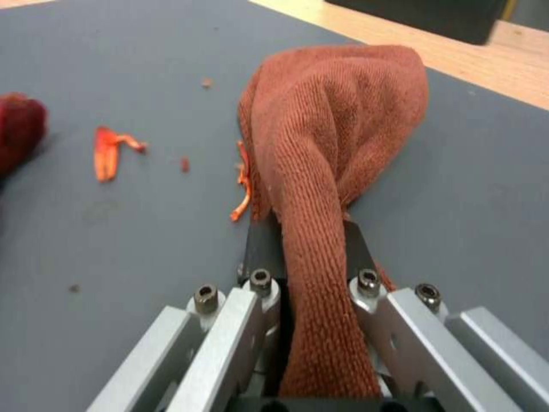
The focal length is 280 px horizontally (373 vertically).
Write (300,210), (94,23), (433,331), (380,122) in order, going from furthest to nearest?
(94,23)
(380,122)
(300,210)
(433,331)

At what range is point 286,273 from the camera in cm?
9.6

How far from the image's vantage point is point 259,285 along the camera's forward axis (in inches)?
3.48

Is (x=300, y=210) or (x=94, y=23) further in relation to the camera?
(x=94, y=23)

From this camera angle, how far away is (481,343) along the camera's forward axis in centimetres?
6.9

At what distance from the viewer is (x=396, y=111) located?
147 mm

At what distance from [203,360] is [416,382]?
0.05 metres

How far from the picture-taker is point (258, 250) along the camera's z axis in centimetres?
10.4

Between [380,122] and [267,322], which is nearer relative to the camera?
[267,322]

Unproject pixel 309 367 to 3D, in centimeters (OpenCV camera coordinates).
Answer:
(1.0, 3.4, 8.0)

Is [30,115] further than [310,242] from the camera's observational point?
Yes

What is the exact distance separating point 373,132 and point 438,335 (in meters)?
0.09

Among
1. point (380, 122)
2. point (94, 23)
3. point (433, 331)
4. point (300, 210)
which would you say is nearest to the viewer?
point (433, 331)

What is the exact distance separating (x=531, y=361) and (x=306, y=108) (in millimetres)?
89

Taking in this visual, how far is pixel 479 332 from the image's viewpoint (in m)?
0.07

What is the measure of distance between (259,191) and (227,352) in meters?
0.10

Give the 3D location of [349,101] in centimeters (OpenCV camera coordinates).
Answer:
(3.4, -3.7, 12.7)

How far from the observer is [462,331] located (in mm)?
74

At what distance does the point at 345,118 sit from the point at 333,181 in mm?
36

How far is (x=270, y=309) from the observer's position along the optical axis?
86mm

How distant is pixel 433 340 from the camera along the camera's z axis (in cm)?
6.5

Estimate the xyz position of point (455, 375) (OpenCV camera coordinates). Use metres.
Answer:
(0.038, 0.026, 0.058)

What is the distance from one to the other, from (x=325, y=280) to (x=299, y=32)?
260 mm
